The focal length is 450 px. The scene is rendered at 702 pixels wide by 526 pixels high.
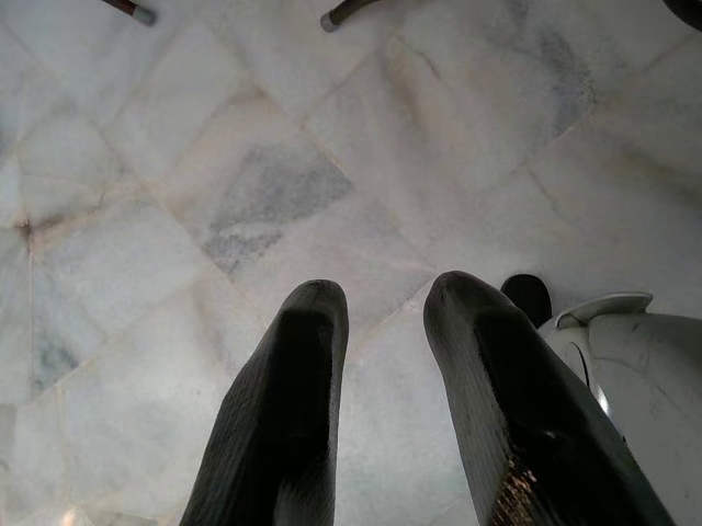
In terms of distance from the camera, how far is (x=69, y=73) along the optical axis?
0.813 metres

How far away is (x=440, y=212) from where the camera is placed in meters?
0.652

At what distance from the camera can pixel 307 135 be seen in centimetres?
69.4

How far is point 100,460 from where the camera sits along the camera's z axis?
0.753m

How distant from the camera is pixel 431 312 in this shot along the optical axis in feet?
0.326

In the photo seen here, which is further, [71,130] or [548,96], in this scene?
[71,130]

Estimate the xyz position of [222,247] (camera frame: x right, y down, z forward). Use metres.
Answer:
(-0.212, -0.026, 0.716)

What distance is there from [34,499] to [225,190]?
2.078 feet

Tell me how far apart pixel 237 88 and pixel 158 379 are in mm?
493

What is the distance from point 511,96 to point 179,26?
55.8 cm

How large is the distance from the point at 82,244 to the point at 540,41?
801 millimetres

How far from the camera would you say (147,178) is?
2.462ft

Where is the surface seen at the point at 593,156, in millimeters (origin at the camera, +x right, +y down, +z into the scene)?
(331, -149, 619)

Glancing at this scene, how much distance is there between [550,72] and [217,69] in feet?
1.683

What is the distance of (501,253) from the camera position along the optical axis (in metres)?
0.635

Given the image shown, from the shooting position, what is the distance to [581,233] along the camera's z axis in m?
0.617

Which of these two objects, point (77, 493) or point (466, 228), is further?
point (77, 493)

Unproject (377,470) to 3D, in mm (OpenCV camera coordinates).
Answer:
(34, 305, 658)

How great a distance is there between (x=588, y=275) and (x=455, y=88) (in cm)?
32.6

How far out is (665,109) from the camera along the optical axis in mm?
607
